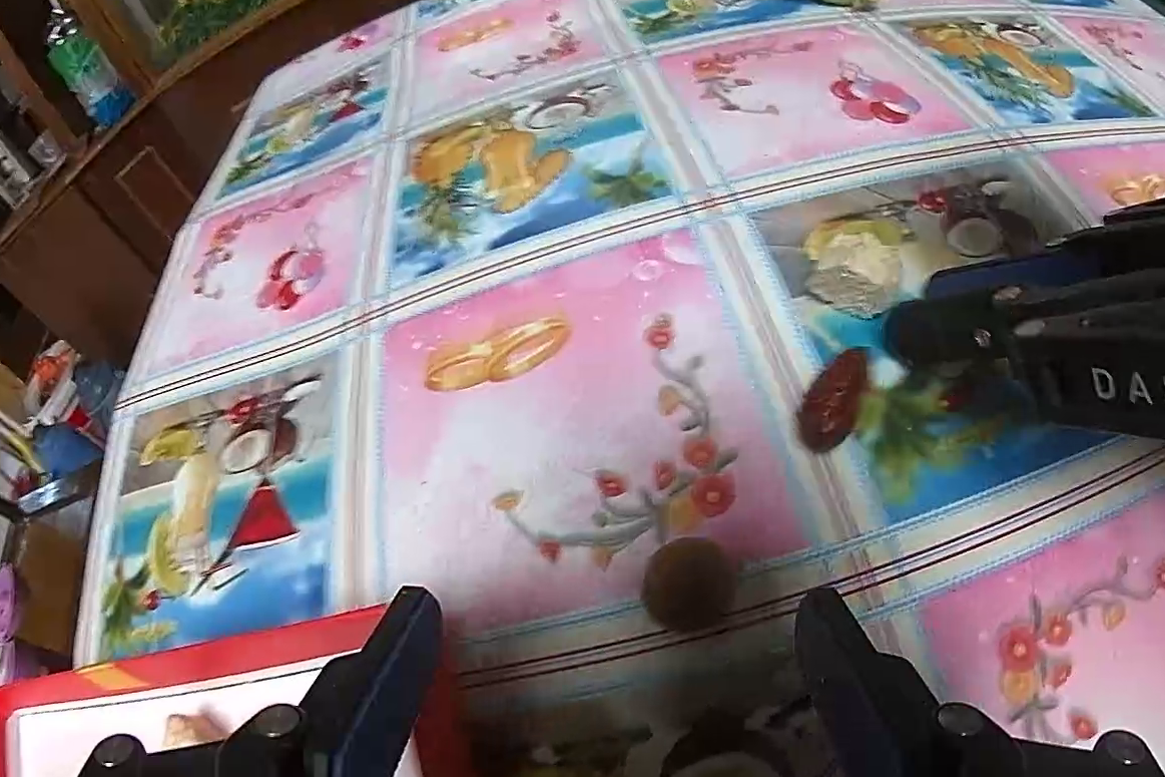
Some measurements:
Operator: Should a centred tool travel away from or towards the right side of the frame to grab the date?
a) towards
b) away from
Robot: a)
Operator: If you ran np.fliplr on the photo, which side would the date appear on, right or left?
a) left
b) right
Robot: a)
